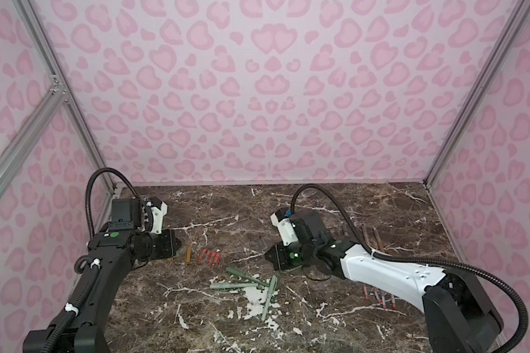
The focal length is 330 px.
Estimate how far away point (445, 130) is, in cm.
111.1
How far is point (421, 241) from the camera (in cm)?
106.5
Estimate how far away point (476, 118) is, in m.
1.018
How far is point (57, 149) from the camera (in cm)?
96.8
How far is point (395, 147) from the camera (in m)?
1.152
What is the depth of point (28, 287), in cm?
84.6
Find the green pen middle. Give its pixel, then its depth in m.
(240, 272), 0.996 m
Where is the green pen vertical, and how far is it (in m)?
(273, 282), 0.969 m
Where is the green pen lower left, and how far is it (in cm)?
(215, 285), 96.5 cm
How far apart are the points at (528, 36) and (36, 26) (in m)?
1.209
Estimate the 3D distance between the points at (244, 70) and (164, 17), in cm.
24.3
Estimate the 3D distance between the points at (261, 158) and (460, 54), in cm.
64.8
